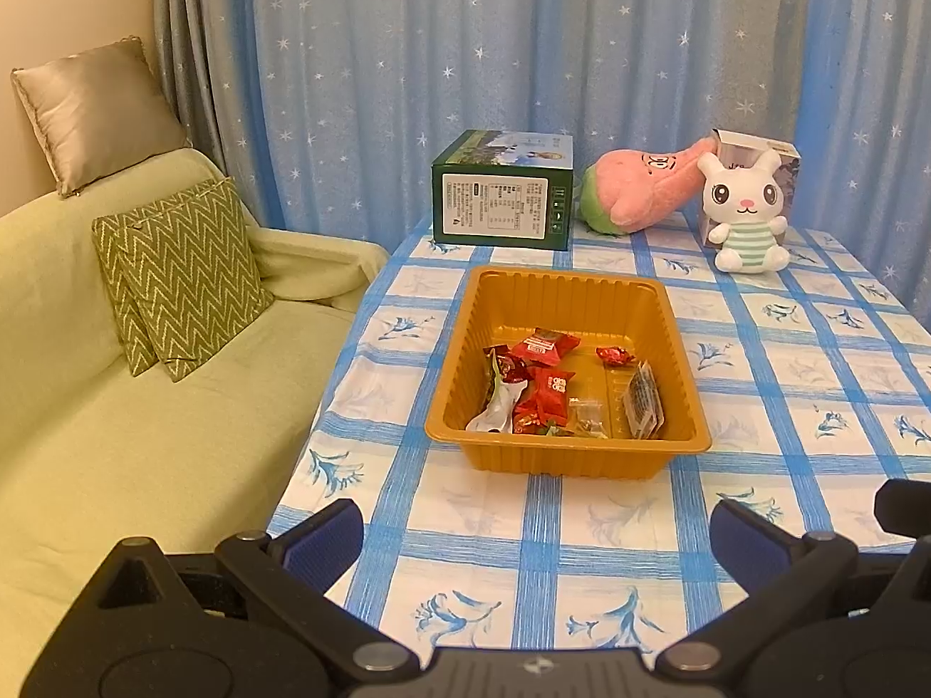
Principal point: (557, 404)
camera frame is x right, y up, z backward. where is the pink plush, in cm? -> (14.7, 28.4, -77.6)
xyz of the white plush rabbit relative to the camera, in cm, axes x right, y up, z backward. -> (30.0, 25.4, -70.2)
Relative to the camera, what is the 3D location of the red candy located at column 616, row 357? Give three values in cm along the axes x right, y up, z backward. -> (8.4, 1.8, -55.3)
